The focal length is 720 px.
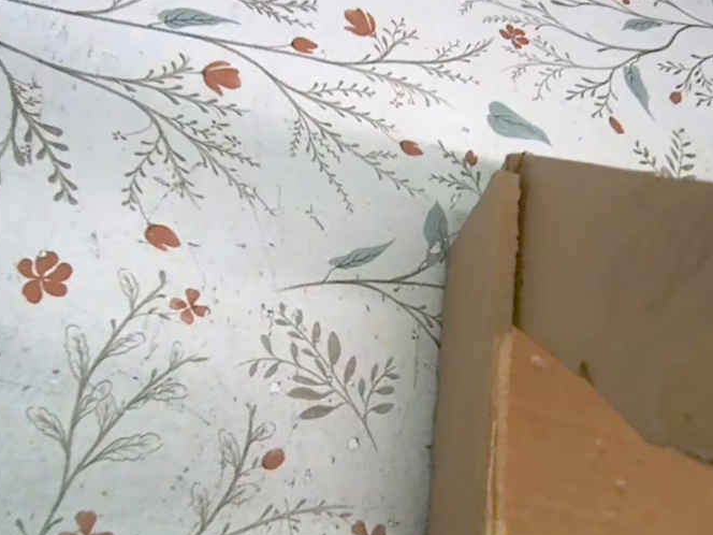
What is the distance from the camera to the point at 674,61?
39.4cm

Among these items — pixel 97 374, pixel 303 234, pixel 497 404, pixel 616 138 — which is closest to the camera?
pixel 497 404

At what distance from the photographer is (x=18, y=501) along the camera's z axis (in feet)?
0.658

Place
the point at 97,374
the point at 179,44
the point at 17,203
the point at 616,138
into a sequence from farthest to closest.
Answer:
1. the point at 616,138
2. the point at 179,44
3. the point at 17,203
4. the point at 97,374

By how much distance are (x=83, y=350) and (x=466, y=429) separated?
0.395 ft

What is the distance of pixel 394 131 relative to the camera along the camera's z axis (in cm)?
30.9

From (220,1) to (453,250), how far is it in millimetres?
141

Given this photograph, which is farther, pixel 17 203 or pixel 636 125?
pixel 636 125

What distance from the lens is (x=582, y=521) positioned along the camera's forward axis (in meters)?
0.242

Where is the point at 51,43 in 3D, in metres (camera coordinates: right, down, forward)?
(-0.112, -0.076, 0.279)

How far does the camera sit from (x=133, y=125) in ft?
0.893

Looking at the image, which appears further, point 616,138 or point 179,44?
point 616,138

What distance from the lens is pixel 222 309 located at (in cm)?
24.6

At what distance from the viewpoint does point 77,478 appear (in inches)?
8.18

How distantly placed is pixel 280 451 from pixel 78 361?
6.7cm

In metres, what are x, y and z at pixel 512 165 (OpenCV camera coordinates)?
(0.054, -0.031, 0.251)

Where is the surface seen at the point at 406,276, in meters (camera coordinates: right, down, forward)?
(0.020, 0.004, 0.275)

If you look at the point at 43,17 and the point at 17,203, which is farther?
the point at 43,17

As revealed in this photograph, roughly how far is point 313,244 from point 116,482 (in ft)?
0.343

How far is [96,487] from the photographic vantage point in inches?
8.20

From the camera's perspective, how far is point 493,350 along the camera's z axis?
0.211 meters

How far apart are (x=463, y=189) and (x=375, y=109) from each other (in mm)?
49

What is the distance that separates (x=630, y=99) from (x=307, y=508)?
25.8cm
